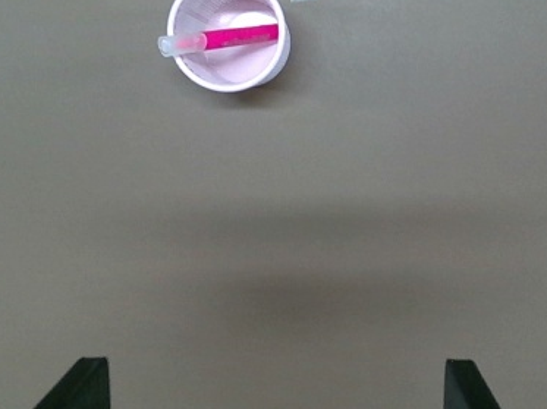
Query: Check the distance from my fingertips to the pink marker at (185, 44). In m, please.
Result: 0.334 meters
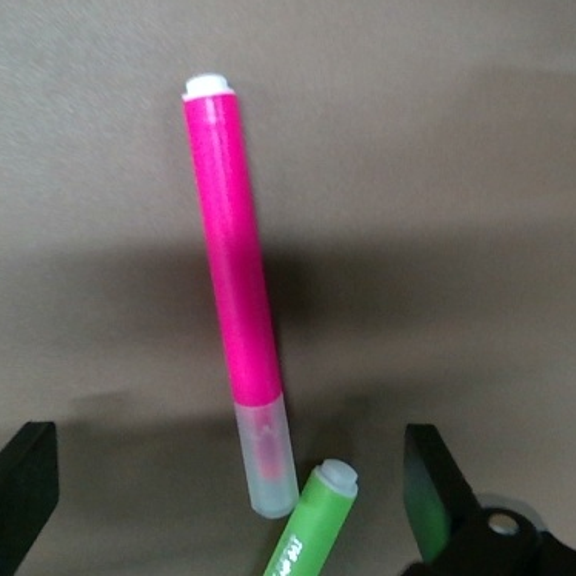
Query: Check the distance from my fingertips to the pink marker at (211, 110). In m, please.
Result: 0.090 meters
